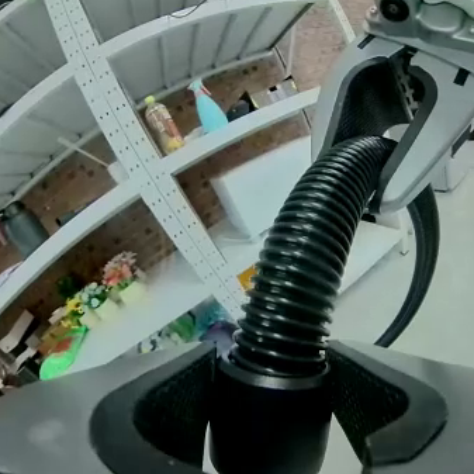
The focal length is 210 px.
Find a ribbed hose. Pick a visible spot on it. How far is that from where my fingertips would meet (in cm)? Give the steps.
Where the fingertips would meet: at (282, 338), depth ≈ 11.0 cm
Ribbed hose: at (280, 339), depth ≈ 8.5 cm
Ahead = object depth − fingertip depth = 8.5 − 11.0 = -2.5 cm
Right of the fingertips ≈ -0.3 cm
Down from the fingertips ≈ -1.2 cm
Straight-line distance = √(ahead² + right² + down²) = √((-2.5)² + (-0.3)² + (-1.2)²) = 2.8 cm
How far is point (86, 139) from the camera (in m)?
0.87
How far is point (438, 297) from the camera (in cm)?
86.0
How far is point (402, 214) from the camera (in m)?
1.16
